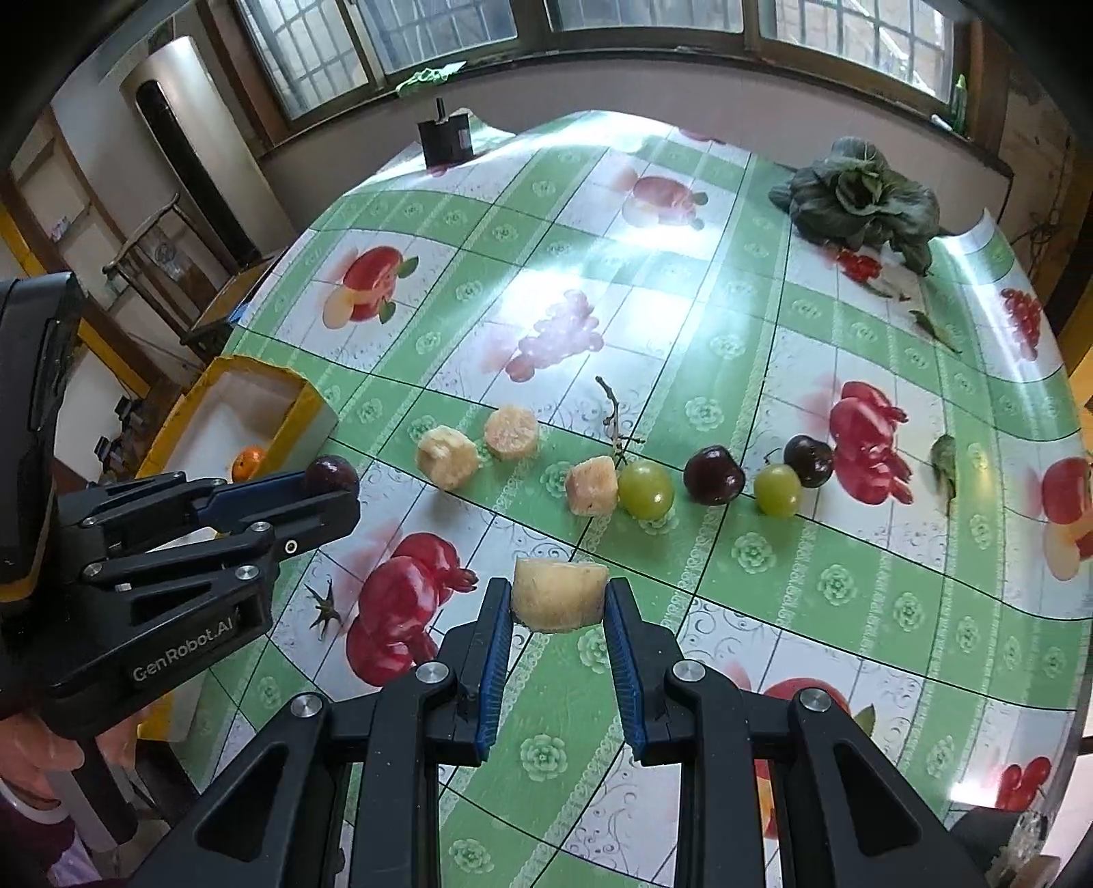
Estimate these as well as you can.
the pale yellow fruit chunk at (555, 596) z-depth - 4.3 inches
the pale yellow fruit chunk at (555, 596) grasp width - 1.0 inches
width (the pale banana chunk at (510, 433)) - 1.2 inches
